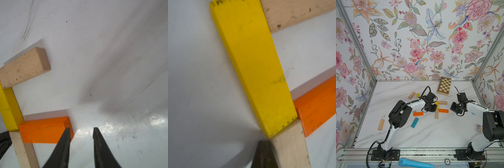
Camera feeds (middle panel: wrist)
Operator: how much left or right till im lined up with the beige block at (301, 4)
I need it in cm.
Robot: right by 2.7
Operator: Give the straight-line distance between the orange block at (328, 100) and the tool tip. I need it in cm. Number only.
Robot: 7.1
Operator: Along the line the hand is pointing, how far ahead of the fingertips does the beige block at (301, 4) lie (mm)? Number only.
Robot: 36
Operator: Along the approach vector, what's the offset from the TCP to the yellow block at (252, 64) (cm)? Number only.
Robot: 0.7
